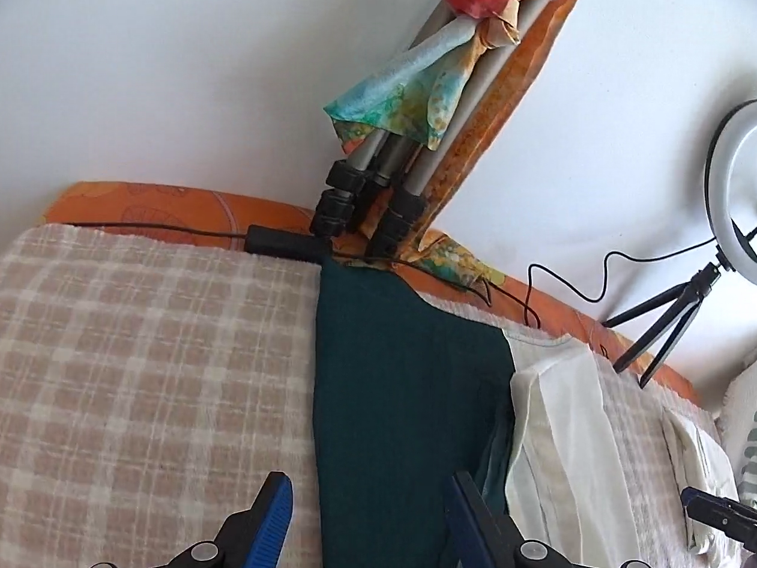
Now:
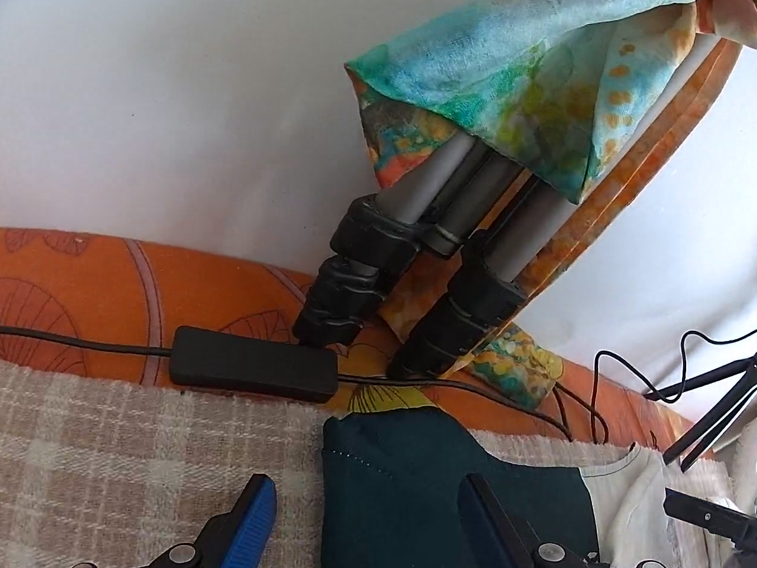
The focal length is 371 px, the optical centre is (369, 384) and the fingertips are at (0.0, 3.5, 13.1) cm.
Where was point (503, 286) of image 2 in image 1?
[415, 197]
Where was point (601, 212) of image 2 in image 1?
[470, 155]
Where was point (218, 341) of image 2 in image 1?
[271, 232]
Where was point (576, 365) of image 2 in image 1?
[515, 280]
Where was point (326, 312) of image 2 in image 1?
[326, 216]
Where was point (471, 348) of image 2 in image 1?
[408, 238]
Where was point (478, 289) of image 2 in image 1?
[402, 201]
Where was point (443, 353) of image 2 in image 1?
[391, 240]
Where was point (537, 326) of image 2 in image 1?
[475, 246]
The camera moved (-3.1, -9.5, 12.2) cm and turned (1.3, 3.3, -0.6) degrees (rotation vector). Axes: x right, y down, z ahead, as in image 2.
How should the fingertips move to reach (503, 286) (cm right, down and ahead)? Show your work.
Match in image 1: (415, 197)
Lens distortion: noticeable, but triangulation still works here
Corrected for the turn = (415, 197) rotated by (-1.3, -3.3, 0.6) degrees = (395, 209)
Shift in x = 395 - 503 = -108 px
Pixels from centre = 395 - 369 = 26 px
Depth = (focal length · move right - pixels from centre · move ahead) / shift = (371 · (-3.1) - 26 · 12.2) / (-108) = (-1150.1 - 317.2) / (-108) = -1467.3 / (-108) = 13.6 cm
Right of the camera ≈ 5.3 cm
Down from the camera ≈ -3.9 cm
Offset = (right, down, depth) - fingertips = (5.3, -3.9, 13.6) - (0.0, 3.5, 13.1) = (5.3, -7.4, 0.5) cm
Would the fingertips close on that exact spot? no
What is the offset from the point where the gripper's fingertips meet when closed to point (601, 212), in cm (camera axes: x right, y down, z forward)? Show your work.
Match in image 1: (470, 155)
Lens distortion: too large to triangulate
Depth by eye ≈ 11.7 cm
Right of the camera ≈ 9.5 cm
Down from the camera ≈ -7.0 cm
Offset = (right, down, depth) - fingertips = (9.5, -7.0, 11.7) - (0.0, 3.5, 13.1) = (9.5, -10.5, -1.4) cm
Would the fingertips close on that exact spot? no
